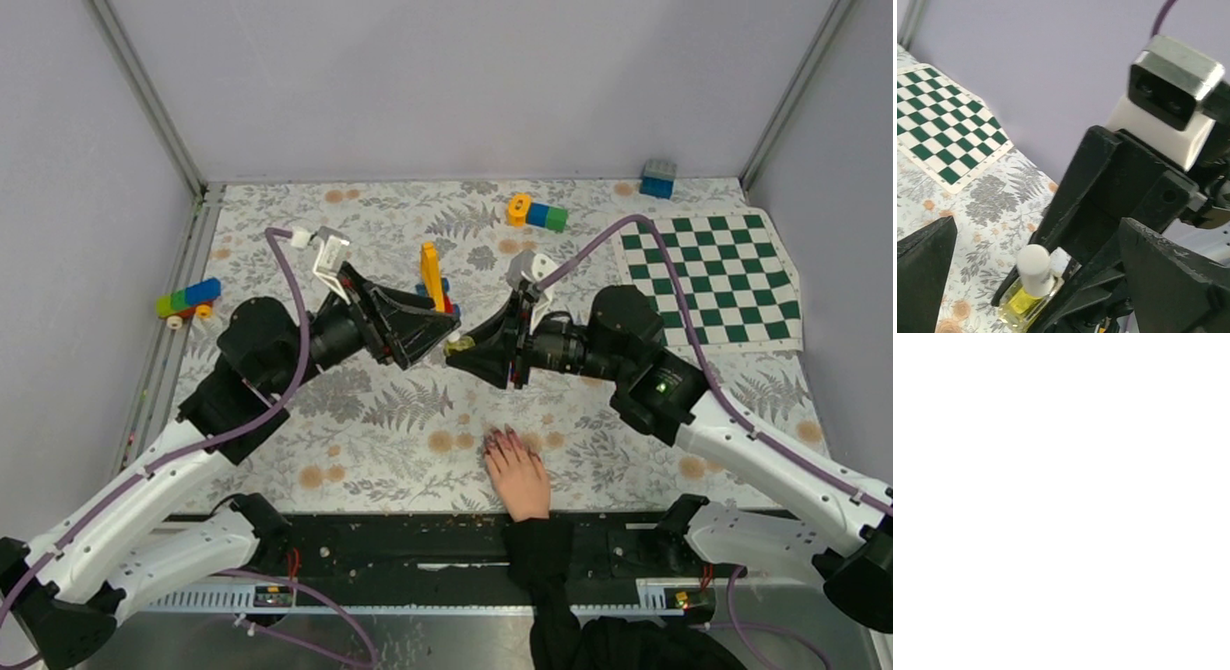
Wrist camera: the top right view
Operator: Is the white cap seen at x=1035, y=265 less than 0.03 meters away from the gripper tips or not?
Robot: yes
